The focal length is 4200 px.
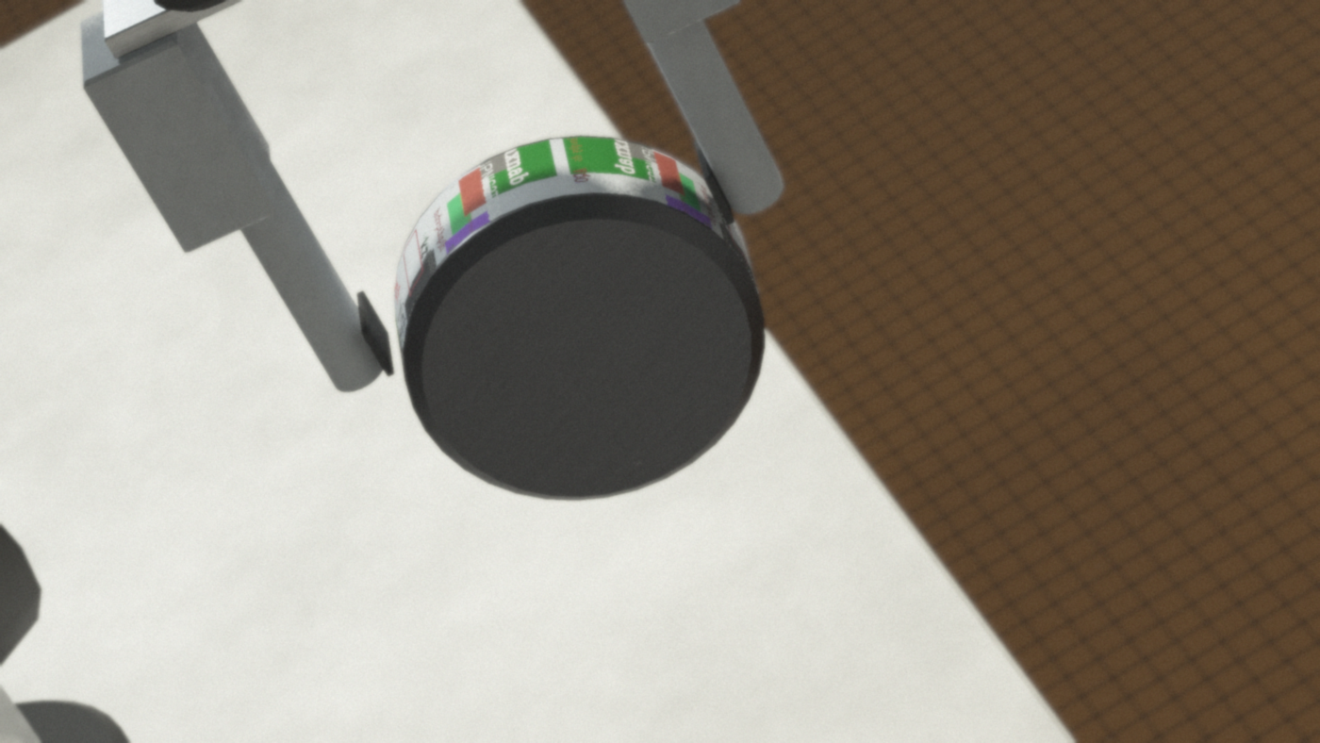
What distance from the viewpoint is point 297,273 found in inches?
37.80

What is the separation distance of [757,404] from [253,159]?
50.3cm

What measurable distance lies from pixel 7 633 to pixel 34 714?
0.268 ft

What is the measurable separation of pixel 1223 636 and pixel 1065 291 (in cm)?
42.0

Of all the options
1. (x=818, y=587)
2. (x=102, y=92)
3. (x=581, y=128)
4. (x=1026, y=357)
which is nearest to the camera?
(x=102, y=92)

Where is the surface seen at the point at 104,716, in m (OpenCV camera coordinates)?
(-0.183, 0.113, 1.384)

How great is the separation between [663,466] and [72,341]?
68.7 centimetres

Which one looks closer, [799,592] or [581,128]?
[799,592]

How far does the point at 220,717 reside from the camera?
1.41 meters

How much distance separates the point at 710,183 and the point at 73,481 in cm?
64.9

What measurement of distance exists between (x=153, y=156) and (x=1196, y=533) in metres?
1.91

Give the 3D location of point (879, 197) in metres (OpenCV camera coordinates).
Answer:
(0.168, -0.133, 3.224)

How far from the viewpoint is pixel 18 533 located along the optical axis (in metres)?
1.55

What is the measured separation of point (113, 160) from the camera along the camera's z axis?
173.6cm

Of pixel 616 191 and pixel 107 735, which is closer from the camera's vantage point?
pixel 616 191

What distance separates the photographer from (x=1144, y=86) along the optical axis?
319.4 centimetres

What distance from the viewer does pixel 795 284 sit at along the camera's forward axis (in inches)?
125.26

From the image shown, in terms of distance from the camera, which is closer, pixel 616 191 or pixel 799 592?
pixel 616 191

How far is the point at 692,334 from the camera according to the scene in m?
0.97

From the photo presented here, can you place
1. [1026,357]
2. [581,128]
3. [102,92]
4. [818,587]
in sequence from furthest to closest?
[1026,357] → [581,128] → [818,587] → [102,92]

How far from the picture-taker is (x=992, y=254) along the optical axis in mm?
3109

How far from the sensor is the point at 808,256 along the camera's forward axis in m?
3.20

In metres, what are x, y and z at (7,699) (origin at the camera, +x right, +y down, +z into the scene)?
(-0.209, 0.105, 1.346)
